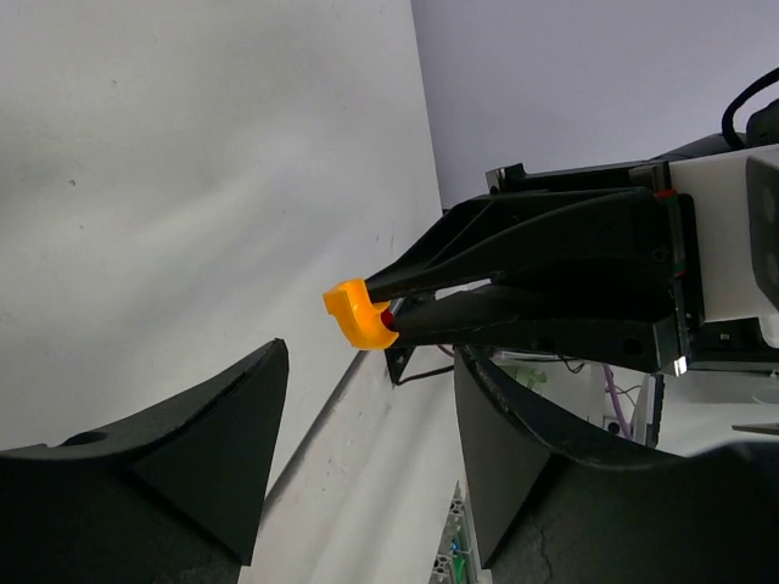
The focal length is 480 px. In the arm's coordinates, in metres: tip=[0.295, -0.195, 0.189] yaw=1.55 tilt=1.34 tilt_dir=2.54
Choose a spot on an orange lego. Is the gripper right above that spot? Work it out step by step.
Orange lego: pixel (356, 312)
Where the gripper would land: (23, 338)
Error right in the image: about 0.022 m
Error up in the image: about 0.013 m
Image right, in the arm's axes = (cos(yaw), sin(yaw)) = (cos(1.55), sin(1.55)) = (0.021, 1.000)
Image up, in the arm's axes = (-sin(yaw), cos(yaw)) = (-1.000, 0.021)
Move = error right * image right + error up * image up = 0.022 * (0.021, 1.000) + 0.013 * (-1.000, 0.021) = (-0.013, 0.022) m
Target = tip + move = (0.295, -0.195) + (-0.013, 0.022) = (0.282, -0.173) m
Length of the move = sqrt((-0.013)^2 + 0.022^2) = 0.026 m
Lined up (within 0.02 m)? 0.026 >= 0.02, so no
